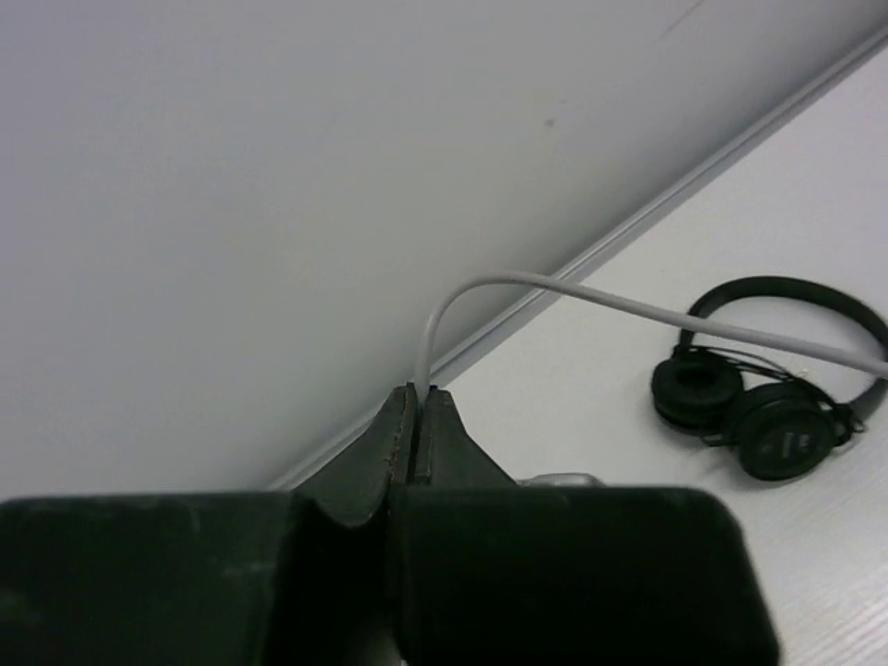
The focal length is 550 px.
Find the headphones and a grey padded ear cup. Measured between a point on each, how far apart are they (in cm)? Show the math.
Headphones: at (784, 423), depth ≈ 36.2 cm
Grey padded ear cup: at (695, 385), depth ≈ 41.5 cm
Offset across the image ≈ 4.2 cm
Depth offset = 41.5 - 36.2 = 5.3 cm
Straight-line distance = √(offset across the image² + depth offset²) = √(4.2² + 5.3²) = 6.8 cm
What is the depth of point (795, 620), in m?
0.35
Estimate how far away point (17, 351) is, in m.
0.44
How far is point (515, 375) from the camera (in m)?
0.54
